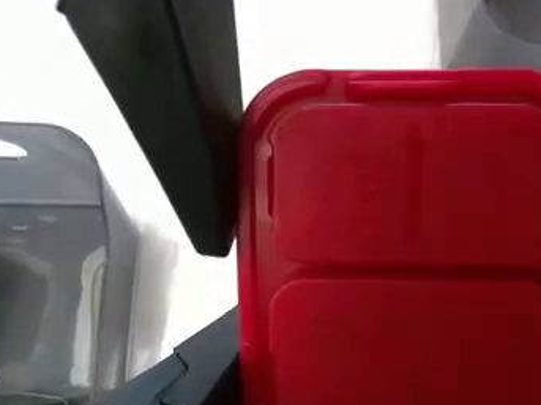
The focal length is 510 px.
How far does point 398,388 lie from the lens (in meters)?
0.06

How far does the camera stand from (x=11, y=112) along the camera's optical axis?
308 millimetres

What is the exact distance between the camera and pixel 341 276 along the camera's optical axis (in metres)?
0.06

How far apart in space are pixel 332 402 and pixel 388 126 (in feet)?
0.12

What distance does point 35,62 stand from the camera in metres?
0.32

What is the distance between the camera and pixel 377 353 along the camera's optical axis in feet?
0.20

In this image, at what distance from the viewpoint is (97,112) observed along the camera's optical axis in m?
0.31

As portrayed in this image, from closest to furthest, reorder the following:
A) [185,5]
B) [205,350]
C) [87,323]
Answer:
[185,5], [205,350], [87,323]

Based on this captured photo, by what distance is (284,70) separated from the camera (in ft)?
1.03

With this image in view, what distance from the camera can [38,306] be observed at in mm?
274

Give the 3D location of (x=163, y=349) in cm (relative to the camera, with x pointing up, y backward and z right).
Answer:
(-7.6, -26.9, -5.4)

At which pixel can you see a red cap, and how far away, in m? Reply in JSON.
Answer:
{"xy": [410, 251], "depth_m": 0.061}

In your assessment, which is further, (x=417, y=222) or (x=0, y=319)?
(x=0, y=319)

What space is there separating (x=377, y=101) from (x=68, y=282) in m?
0.25

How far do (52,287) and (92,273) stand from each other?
20 millimetres

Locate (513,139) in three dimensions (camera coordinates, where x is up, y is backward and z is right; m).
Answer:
(0.008, -0.058, 0.029)

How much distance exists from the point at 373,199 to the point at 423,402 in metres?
0.03

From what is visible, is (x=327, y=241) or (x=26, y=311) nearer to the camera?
(x=327, y=241)
